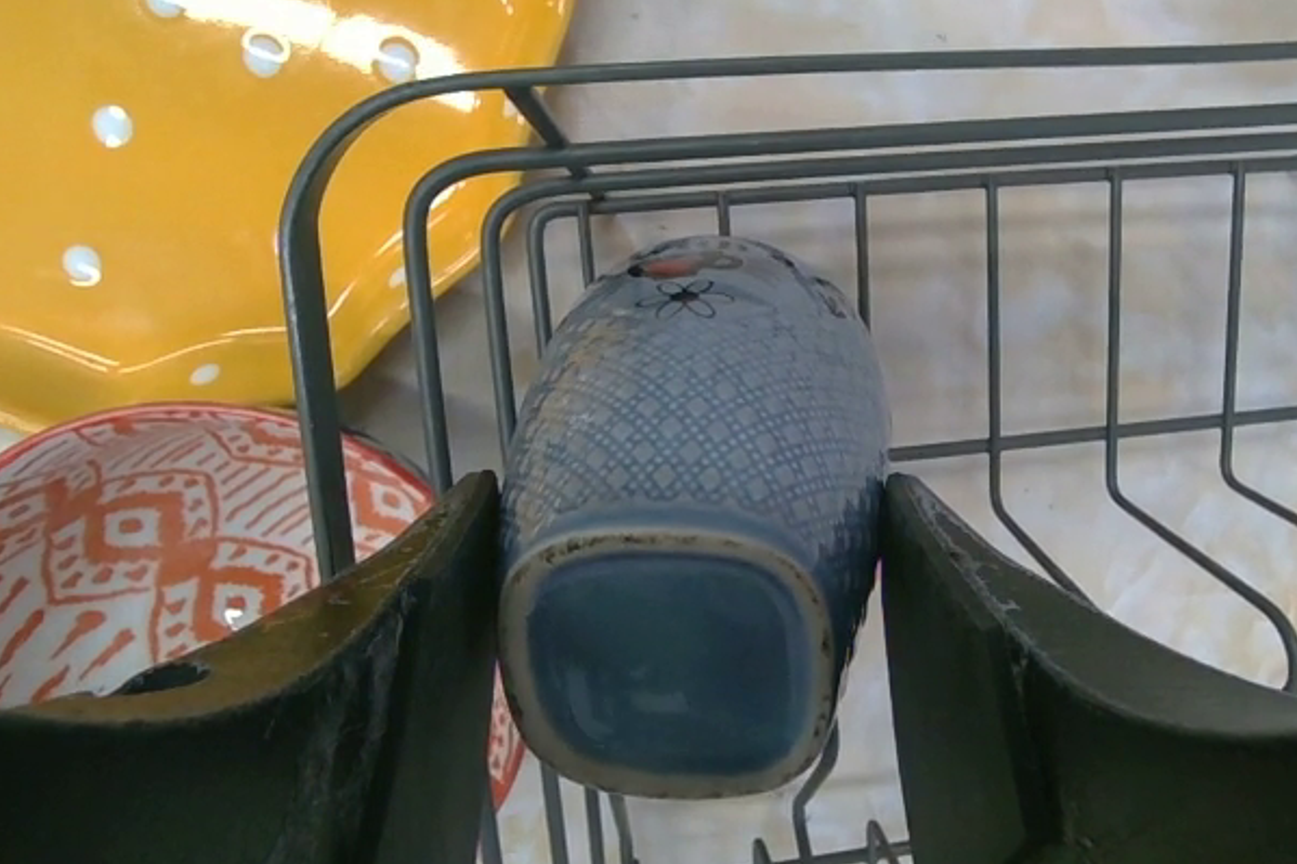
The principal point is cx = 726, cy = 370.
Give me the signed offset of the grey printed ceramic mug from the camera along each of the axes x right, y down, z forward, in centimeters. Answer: (-0.3, 0.7, 11.8)
